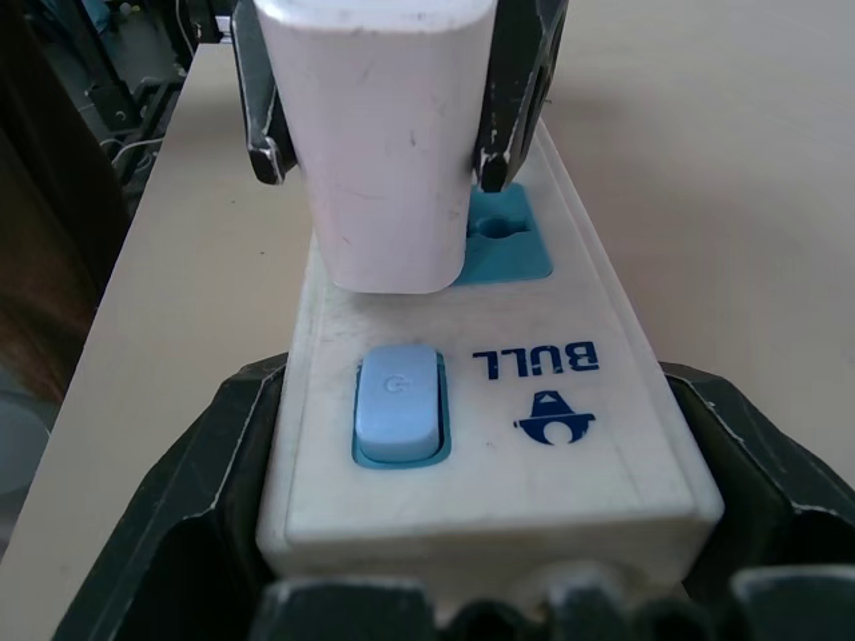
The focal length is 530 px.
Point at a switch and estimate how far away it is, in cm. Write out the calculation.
Pixel: (398, 428)
Edges: (357, 403), (438, 403)
Size in pixels = 438 − 357 = 81 px
Actual size ≈ 1.1 cm
Distance from the camera = focal length × actual size / size in pixels = 530 × 1.1 / 81 = 7.2 cm
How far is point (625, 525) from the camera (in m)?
0.061
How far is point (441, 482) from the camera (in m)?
0.065
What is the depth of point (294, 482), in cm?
6.5
